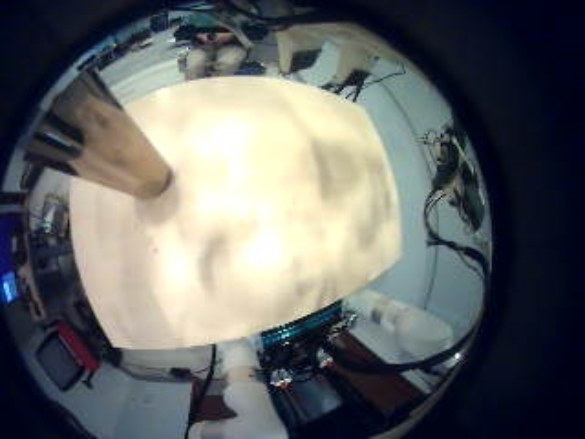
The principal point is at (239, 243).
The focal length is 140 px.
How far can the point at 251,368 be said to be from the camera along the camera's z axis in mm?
252

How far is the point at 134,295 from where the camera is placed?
0.878ft

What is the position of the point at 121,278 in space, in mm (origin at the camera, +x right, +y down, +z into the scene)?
(-291, 87, 259)

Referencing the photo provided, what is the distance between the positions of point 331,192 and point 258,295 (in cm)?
33.7

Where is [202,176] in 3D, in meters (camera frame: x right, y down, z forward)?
(-0.084, -0.144, 0.270)

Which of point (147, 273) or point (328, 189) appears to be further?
point (328, 189)

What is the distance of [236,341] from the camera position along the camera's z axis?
1.105ft

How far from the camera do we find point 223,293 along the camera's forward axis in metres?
0.302

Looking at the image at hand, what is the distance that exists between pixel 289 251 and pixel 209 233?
7.53 inches

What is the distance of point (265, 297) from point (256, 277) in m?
0.060

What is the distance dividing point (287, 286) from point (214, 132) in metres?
0.415

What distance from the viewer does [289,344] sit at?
0.412m

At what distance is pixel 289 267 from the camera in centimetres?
32.1

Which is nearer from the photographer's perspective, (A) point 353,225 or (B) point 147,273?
(B) point 147,273

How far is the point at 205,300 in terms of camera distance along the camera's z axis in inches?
11.68

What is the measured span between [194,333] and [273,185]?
1.354ft

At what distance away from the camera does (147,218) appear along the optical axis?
259mm

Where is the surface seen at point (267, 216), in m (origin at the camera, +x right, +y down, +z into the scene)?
(0.060, -0.060, 0.301)

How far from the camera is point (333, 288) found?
35.0 centimetres

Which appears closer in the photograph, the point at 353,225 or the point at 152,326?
the point at 152,326

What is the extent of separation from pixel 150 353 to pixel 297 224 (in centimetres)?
171.7
